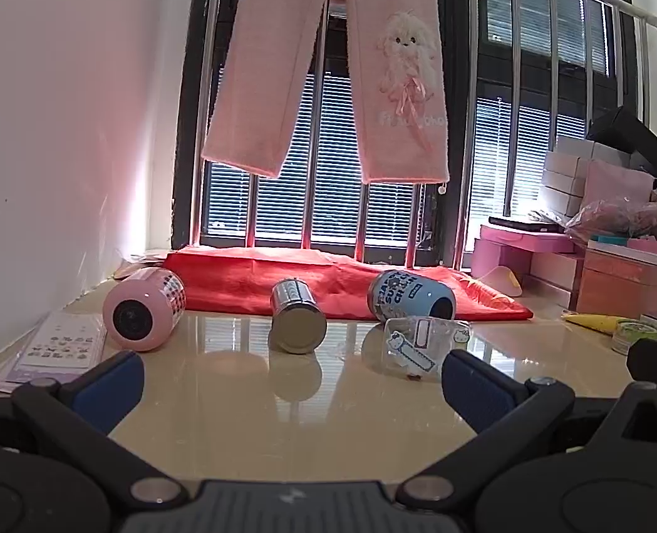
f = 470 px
(1) The spot at pixel (37,396) — depth?
Solution: 8.4 centimeters.
(2) Which one is farther, camera-wise: the spot at pixel (465,265) or the spot at pixel (262,312)?
Solution: The spot at pixel (465,265).
(3) The spot at pixel (245,414) — depth?
Solution: 39.2 centimeters.
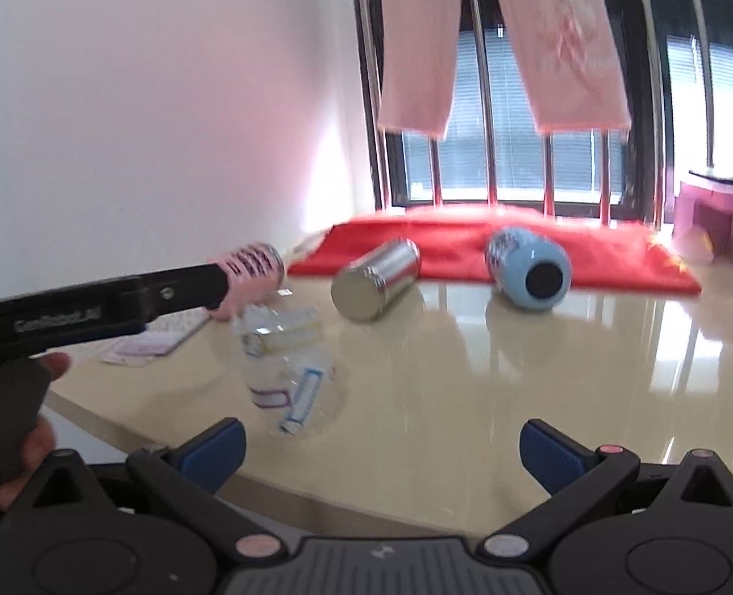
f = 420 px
(4) The spot at pixel (227,342) — depth?
Solution: 47.6 centimeters.
(5) Which one is farther, camera-wise: the spot at pixel (225,439) or the spot at pixel (304,4)?
Solution: The spot at pixel (304,4).
(6) The spot at pixel (357,102) — depth?
Solution: 104.6 centimeters.
